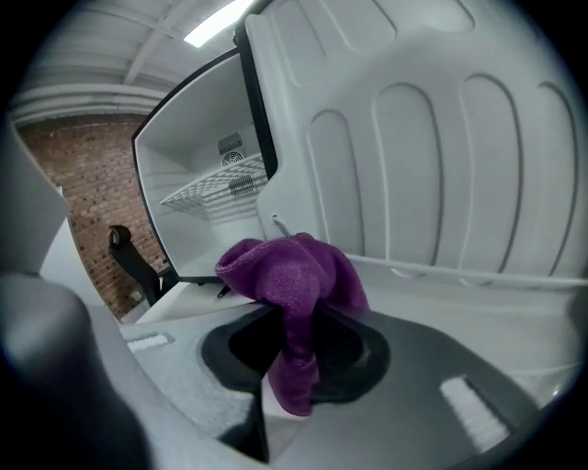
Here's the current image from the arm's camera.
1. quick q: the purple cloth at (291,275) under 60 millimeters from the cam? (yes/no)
no
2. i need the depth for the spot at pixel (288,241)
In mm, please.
~94 millimeters
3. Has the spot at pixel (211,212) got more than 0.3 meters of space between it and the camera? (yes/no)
yes
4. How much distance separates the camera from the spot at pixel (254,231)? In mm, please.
~449 millimeters
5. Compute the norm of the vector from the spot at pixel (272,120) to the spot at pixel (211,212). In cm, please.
~45.8 centimeters
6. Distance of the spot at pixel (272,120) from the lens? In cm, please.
~9.8 centimeters
